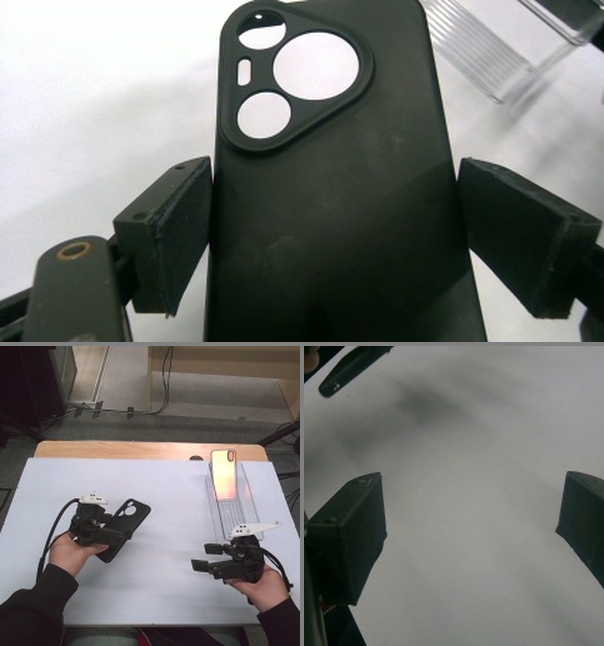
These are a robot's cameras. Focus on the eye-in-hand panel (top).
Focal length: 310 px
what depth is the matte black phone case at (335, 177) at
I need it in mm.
85

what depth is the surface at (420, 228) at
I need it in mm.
83

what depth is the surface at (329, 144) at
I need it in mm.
88

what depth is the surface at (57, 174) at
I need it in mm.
162

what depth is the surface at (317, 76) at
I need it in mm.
242

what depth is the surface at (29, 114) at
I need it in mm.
172

